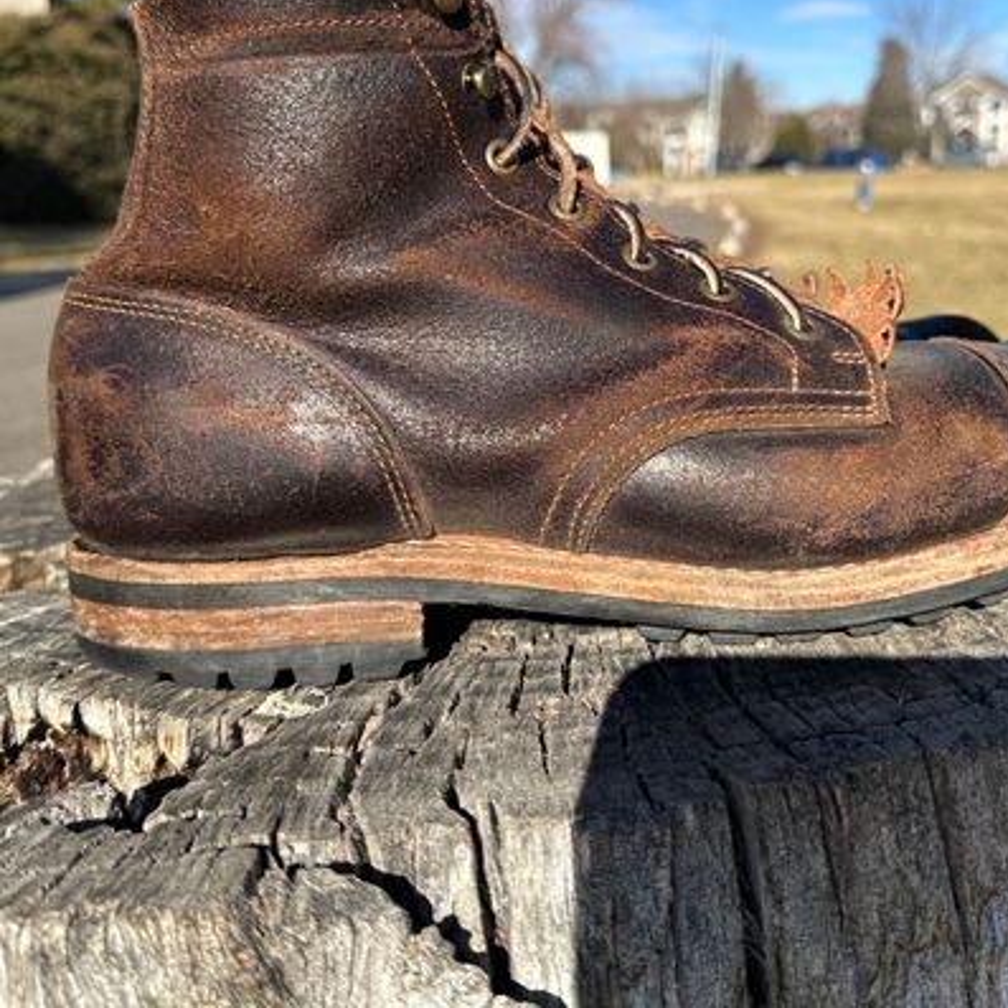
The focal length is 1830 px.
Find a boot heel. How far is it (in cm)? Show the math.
Position in the image: (242, 620)
Opposite edges: (72, 608), (422, 638)
Size in pixels = √((422 - 72)² + (638 - 608)²) = 351 px
True size ≈ 9.0 cm
Depth = focal length × true size / size in pixels = 1830 × 9.0 / 351 = 46.9 cm
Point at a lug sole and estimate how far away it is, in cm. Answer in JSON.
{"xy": [577, 585], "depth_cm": 47.5}
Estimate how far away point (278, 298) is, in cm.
46.7
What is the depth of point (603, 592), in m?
0.475
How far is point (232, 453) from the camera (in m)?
0.465
